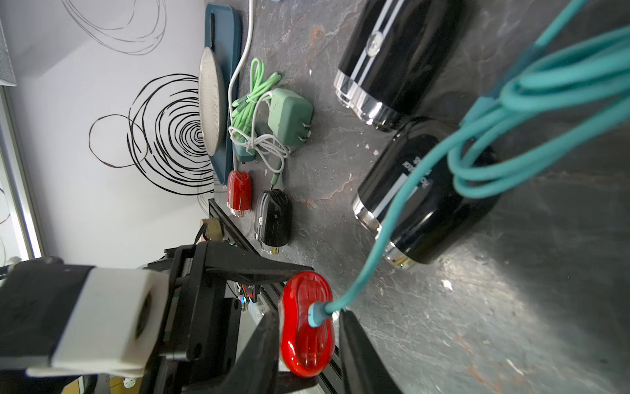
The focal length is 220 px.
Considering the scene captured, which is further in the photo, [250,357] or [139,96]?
[139,96]

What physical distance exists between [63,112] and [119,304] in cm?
65.9

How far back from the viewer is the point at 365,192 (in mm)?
128

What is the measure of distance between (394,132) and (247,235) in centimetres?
34.6

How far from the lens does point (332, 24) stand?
7.22 inches

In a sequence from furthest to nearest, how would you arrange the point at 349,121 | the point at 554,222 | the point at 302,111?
1. the point at 302,111
2. the point at 349,121
3. the point at 554,222

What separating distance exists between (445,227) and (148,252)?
30.25 inches

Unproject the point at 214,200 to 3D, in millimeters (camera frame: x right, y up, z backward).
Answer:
(-292, -14, -686)

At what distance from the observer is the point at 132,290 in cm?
9.1

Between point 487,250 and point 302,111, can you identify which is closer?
point 487,250

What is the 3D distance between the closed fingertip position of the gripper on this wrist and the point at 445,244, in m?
0.072

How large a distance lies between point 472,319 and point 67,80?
30.71 inches

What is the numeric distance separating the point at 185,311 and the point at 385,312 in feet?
0.460

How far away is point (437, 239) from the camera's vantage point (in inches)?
4.05

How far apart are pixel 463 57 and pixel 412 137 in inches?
1.88

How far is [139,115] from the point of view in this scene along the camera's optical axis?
56.5 cm

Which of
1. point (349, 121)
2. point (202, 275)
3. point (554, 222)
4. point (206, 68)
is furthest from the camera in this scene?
point (206, 68)

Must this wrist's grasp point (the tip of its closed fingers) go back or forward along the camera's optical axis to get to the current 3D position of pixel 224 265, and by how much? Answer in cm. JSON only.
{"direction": "forward", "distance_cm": 6.4}

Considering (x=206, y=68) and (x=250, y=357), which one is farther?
(x=206, y=68)

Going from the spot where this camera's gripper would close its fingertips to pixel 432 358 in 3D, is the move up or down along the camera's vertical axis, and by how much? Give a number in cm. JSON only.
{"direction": "down", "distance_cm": 4.4}

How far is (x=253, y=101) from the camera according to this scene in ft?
0.915

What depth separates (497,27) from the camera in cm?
9.8

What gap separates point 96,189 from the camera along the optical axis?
551mm

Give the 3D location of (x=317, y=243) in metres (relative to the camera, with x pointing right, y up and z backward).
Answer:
(0.010, -0.047, -0.231)

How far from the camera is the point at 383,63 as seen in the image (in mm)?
111

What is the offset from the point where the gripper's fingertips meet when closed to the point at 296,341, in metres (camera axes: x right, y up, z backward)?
(-0.007, -0.022, -0.023)

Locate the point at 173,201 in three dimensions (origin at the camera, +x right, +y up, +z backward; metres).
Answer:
(-0.398, -0.016, -0.650)
